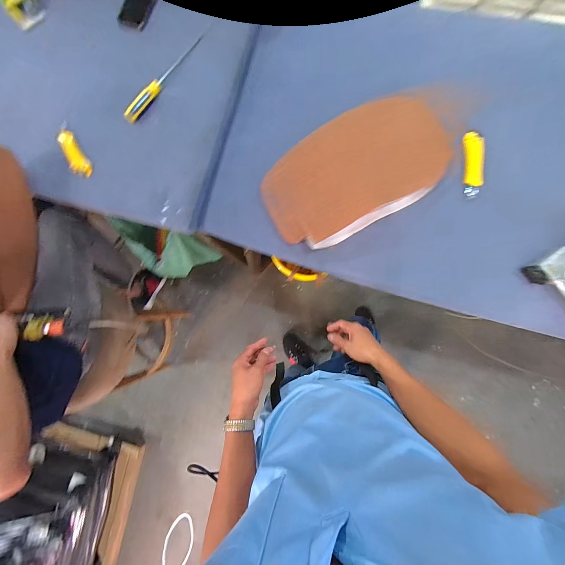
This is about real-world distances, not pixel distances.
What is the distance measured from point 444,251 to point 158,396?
4.937ft

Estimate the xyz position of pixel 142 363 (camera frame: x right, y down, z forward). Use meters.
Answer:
(-0.784, 0.453, 1.397)

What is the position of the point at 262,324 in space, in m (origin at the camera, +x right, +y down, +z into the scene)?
(-0.113, 0.231, 1.387)

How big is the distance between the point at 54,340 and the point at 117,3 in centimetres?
89.8

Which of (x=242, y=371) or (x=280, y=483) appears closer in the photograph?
(x=280, y=483)

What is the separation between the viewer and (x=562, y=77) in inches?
28.95

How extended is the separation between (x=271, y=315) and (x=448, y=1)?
1.606 metres

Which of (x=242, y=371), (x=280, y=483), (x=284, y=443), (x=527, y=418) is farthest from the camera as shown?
(x=527, y=418)

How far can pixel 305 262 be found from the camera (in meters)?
0.626

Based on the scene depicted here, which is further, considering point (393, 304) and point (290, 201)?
point (393, 304)

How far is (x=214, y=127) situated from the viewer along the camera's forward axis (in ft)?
2.136

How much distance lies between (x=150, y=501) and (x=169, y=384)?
2.033ft

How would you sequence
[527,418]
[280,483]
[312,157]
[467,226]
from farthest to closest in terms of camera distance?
[527,418], [467,226], [312,157], [280,483]

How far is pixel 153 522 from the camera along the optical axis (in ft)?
4.326

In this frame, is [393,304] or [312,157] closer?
[312,157]

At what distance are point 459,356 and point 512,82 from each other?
1.150 meters

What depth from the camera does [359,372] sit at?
0.549 metres

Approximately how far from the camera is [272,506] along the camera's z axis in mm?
229

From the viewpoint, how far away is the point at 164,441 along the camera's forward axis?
136.5cm

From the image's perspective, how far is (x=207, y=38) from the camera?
65.2cm

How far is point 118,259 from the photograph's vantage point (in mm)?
944

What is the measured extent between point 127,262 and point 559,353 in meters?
2.002

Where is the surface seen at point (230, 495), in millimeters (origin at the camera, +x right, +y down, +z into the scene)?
(-78, 319, 375)
